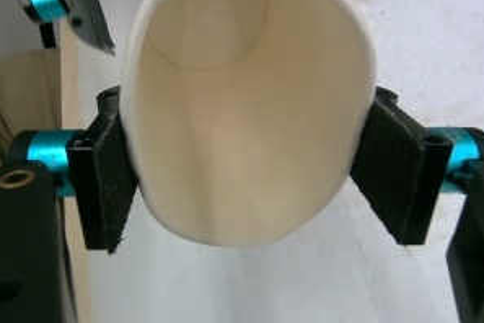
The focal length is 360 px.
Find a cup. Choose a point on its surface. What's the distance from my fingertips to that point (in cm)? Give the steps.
Where the fingertips would meet: pixel (242, 147), depth: about 11.2 cm
Cup: pixel (237, 134), depth: about 13.7 cm
Ahead = object depth - fingertip depth = 13.7 - 11.2 = 2.5 cm
Right of the fingertips: about 0.0 cm
Down from the fingertips: about -0.4 cm
Straight-line distance = sqrt(ahead^2 + right^2 + down^2) = sqrt(2.5^2 + 0.0^2 + (-0.4)^2) = 2.5 cm
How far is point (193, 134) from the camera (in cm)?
13.2
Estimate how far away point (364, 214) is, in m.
0.191
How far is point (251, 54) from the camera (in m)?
0.150
